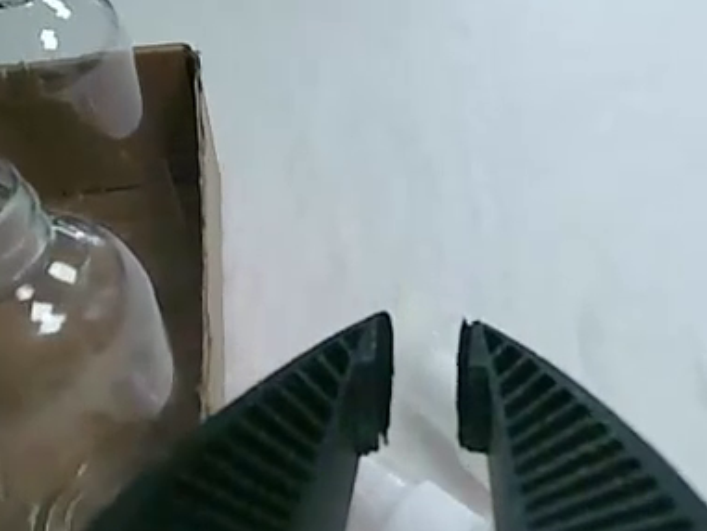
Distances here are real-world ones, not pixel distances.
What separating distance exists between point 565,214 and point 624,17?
125 mm

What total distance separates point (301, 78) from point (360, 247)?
92 mm

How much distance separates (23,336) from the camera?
0.147 meters

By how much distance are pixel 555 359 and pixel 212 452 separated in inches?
6.43

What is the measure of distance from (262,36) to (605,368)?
20.4cm

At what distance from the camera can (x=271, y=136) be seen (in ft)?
1.040

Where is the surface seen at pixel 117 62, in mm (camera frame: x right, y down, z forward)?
(-59, -51, 218)

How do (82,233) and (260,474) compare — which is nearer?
(260,474)

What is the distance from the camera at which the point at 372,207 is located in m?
0.292

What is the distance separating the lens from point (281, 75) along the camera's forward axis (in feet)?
1.115

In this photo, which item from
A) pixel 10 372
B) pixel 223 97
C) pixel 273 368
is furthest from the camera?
pixel 223 97

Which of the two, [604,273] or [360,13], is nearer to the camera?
[604,273]

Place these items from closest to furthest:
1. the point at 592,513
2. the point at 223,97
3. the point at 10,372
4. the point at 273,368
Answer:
the point at 592,513 < the point at 10,372 < the point at 273,368 < the point at 223,97

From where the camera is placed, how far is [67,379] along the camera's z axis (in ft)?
0.505

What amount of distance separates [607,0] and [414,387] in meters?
0.218

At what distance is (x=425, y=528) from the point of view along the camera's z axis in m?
0.206

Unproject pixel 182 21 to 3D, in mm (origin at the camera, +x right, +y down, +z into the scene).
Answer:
(-73, -105, 365)

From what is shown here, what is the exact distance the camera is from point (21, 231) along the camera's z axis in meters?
0.140

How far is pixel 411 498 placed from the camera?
209 millimetres

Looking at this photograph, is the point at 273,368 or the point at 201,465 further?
the point at 273,368

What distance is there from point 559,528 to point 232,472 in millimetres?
39

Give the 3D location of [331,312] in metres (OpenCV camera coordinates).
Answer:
(-0.007, 0.015, 0.265)

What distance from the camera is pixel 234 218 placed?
292 millimetres
